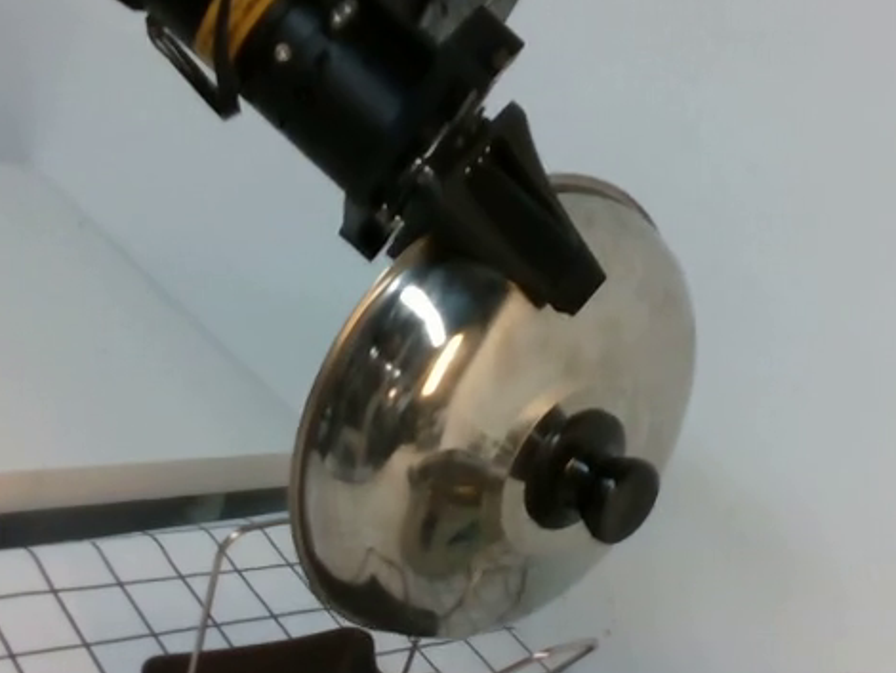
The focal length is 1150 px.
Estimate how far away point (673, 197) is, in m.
0.689
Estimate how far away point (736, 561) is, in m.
0.677
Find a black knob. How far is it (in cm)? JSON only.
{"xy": [576, 473], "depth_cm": 42.6}
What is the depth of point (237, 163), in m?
0.953
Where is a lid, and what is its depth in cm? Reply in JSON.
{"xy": [487, 437], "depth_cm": 41.2}
